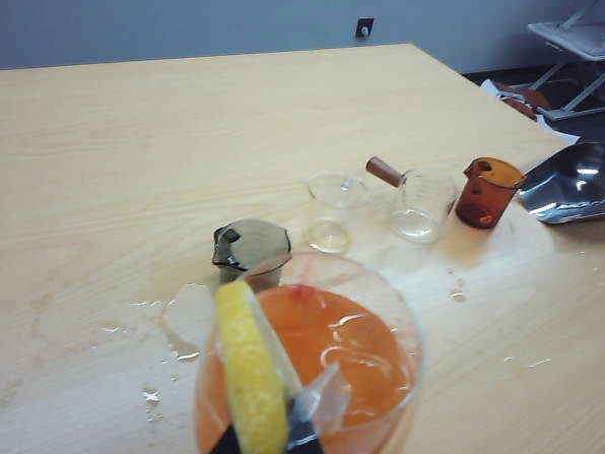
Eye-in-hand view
is the spot at (291, 105) further away than 30 cm from cam

Yep.

Depth estimate for the spot at (314, 14), please. Roughly is fine.

Close to 203 cm.

The spot at (393, 239) or the spot at (496, 154): which one is farther away from the camera?

The spot at (496, 154) is farther.

Camera-wise, the spot at (541, 359) or the spot at (120, 192), which is closer?

The spot at (541, 359) is the nearer one.

Say how far the spot at (393, 239) is from the spot at (3, 66). Roughly is fine.

160 cm or so.

The spot at (291, 105) and the spot at (541, 359): distance? Roughly is fine.

46 cm

